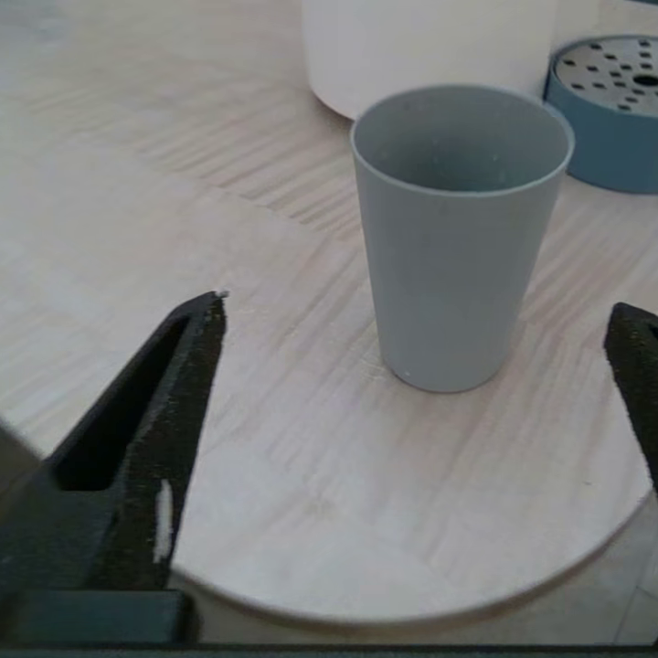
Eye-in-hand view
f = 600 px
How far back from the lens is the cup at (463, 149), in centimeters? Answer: Approx. 25.5 cm
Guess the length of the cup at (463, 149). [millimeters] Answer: Approx. 127 mm
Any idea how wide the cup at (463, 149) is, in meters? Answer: Approx. 0.072 m
